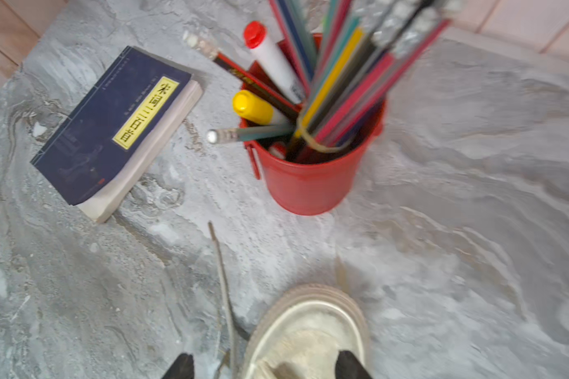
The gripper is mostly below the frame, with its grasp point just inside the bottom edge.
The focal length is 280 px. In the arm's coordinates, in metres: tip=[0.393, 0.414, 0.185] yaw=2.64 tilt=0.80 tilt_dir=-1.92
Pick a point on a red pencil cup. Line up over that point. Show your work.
Red pencil cup: at (311, 182)
Where the gripper would land: (293, 337)
Offset right in the picture ~ 0.017 m
Offset up in the picture ~ 0.100 m
Picture right, in the arm's axes = (cos(yaw), sin(yaw)) = (cos(2.64), sin(2.64)) = (-0.877, 0.481)
Picture up, in the arm's axes = (-sin(yaw), cos(yaw)) = (-0.481, -0.877)
Move = offset right * picture right + offset up * picture up = 0.017 * (-0.877, 0.481) + 0.100 * (-0.481, -0.877) = (-0.063, -0.080) m
New position = tip + move = (0.393, 0.414) + (-0.063, -0.080) = (0.330, 0.334) m
Distance to move = sqrt((-0.063)**2 + (-0.080)**2) = 0.102 m
Lined up before moving (within 0.02 m)? 0.102 >= 0.02, so no
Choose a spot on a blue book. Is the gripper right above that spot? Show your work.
Blue book: at (118, 125)
Where the gripper would land: (293, 337)
Offset right in the picture ~ -0.200 m
Offset up in the picture ~ 0.207 m
Picture right, in the arm's axes = (cos(yaw), sin(yaw)) = (cos(2.64), sin(2.64)) = (-0.877, 0.481)
Picture up, in the arm's axes = (-sin(yaw), cos(yaw)) = (-0.481, -0.877)
Move = offset right * picture right + offset up * picture up = -0.200 * (-0.877, 0.481) + 0.207 * (-0.481, -0.877) = (0.076, -0.278) m
New position = tip + move = (0.393, 0.414) + (0.076, -0.278) = (0.469, 0.136) m
Distance to move = sqrt(0.076**2 + (-0.278)**2) = 0.288 m
Lined up (within 0.02 m)? 0.288 >= 0.02, so no
